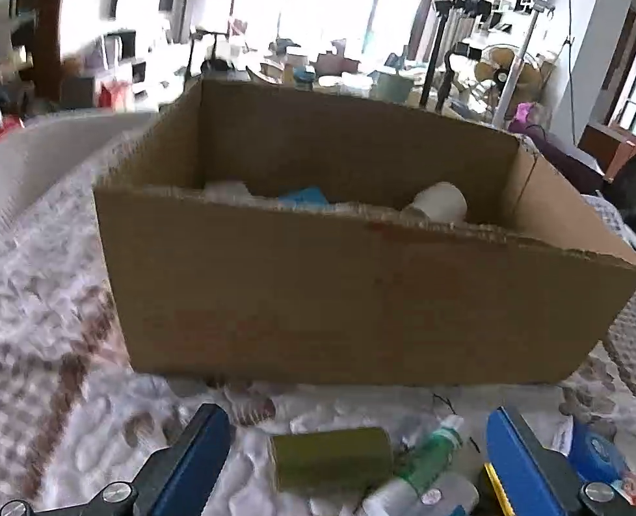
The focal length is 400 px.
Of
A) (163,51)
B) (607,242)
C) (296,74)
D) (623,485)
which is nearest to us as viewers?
(623,485)

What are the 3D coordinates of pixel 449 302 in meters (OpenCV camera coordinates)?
(0.069, 0.023, 0.202)

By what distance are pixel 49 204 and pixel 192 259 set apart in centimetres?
30.9

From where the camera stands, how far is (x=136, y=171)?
0.645 feet

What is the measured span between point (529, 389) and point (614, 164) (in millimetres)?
2949

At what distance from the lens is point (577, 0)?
183.2 cm

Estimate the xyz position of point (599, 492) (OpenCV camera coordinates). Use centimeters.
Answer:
(5.6, 4.6, 5.5)

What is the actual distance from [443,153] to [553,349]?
0.220 m

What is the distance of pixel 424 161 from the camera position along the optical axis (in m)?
0.379

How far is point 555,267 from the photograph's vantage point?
19.1 centimetres

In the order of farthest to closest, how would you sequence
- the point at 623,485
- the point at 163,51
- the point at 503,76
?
the point at 163,51
the point at 503,76
the point at 623,485

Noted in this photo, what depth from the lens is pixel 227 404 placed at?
21.7 cm

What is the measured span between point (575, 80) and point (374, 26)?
2.736m

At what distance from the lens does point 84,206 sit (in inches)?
14.39

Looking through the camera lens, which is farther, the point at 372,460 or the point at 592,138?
the point at 592,138

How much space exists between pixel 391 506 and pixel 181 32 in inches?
182.42

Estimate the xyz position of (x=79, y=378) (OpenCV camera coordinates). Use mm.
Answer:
(-151, 69, 209)

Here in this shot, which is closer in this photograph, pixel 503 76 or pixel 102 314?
pixel 102 314

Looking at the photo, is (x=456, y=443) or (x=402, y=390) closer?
(x=456, y=443)

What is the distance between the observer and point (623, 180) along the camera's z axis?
137.1 centimetres

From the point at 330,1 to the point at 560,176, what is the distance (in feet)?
15.110

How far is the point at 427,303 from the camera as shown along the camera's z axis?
0.200 m

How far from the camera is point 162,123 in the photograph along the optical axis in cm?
23.8
